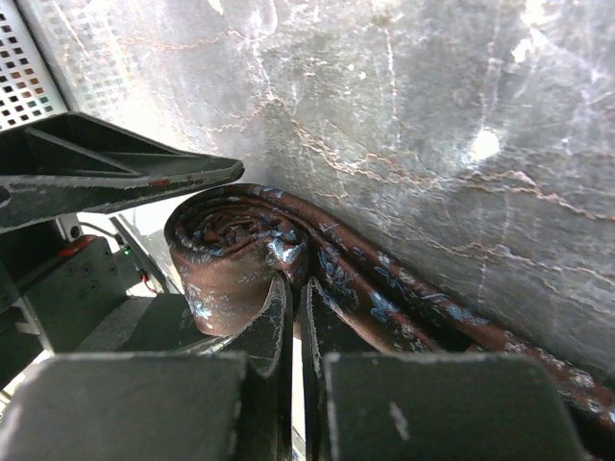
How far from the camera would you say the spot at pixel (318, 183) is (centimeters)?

13.3 centimeters

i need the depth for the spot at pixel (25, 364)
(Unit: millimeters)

161 millimeters

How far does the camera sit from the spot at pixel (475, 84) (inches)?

2.9 inches

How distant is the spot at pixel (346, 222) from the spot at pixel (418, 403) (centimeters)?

10.1 centimeters

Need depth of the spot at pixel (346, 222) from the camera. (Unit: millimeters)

131 millimeters

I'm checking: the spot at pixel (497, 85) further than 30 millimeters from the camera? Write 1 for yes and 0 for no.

1

